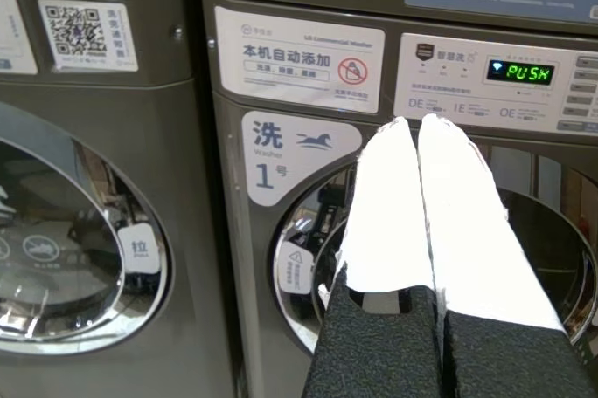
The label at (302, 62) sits 25 in from the camera.
